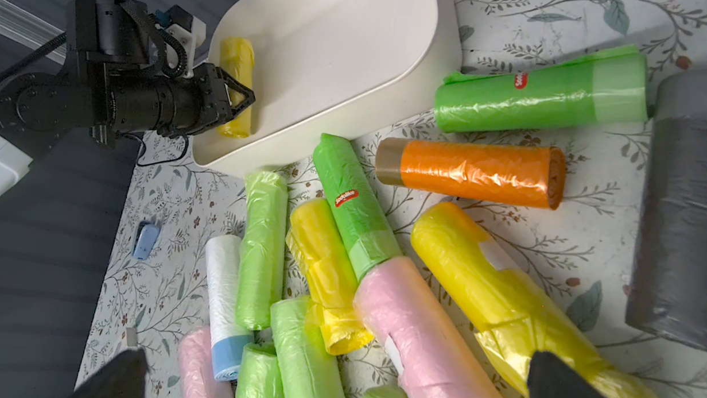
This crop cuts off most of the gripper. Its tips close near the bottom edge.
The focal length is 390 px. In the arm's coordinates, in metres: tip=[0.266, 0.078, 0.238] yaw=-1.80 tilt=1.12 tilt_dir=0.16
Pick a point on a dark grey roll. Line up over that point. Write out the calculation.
Dark grey roll: at (694, 221)
Where the gripper would land: (559, 386)
Gap right in the image ~ 0.094 m
Gap up in the image ~ 0.073 m
Image right, in the arm's axes = (cos(yaw), sin(yaw)) = (cos(-1.80), sin(-1.80)) = (-0.227, -0.974)
Image up, in the arm's axes = (-sin(yaw), cos(yaw)) = (0.974, -0.227)
Move = gap right * image right + gap up * image up = 0.094 * (-0.227, -0.974) + 0.073 * (0.974, -0.227) = (0.050, -0.108) m
Goal = tip + move = (0.266, 0.078) + (0.050, -0.108) = (0.316, -0.030) m
Distance to move = sqrt(0.050**2 + (-0.108)**2) = 0.119 m
Lined up before the move (within 0.02 m)? 0.119 >= 0.02, so no
